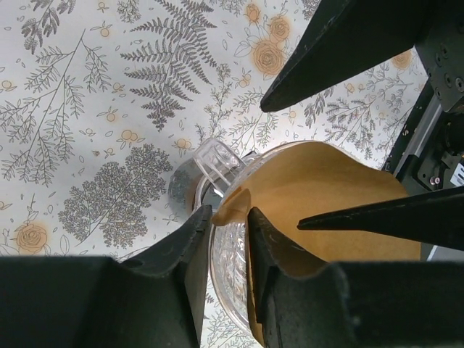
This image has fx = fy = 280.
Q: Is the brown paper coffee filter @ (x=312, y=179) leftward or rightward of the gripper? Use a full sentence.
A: The brown paper coffee filter @ (x=312, y=179) lies to the gripper's right.
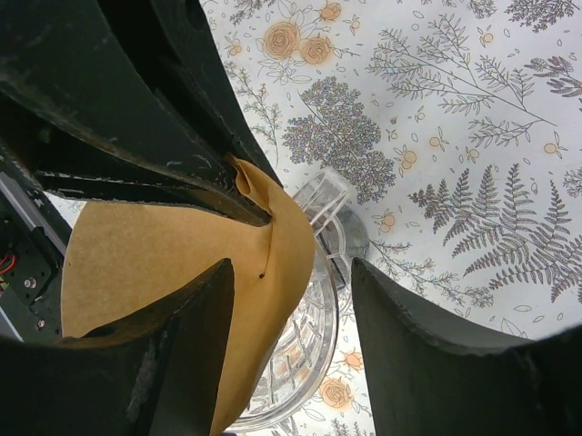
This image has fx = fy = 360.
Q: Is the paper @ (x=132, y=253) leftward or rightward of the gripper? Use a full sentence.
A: The paper @ (x=132, y=253) lies to the gripper's left.
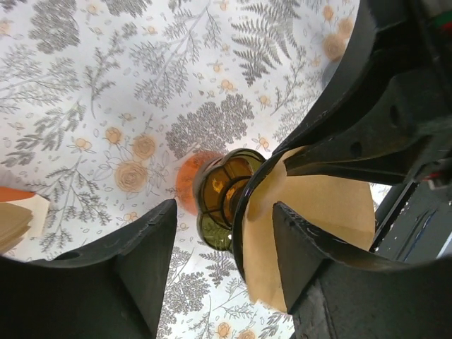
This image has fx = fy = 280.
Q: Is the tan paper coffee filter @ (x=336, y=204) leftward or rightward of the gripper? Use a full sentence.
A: The tan paper coffee filter @ (x=336, y=204) lies to the gripper's right.
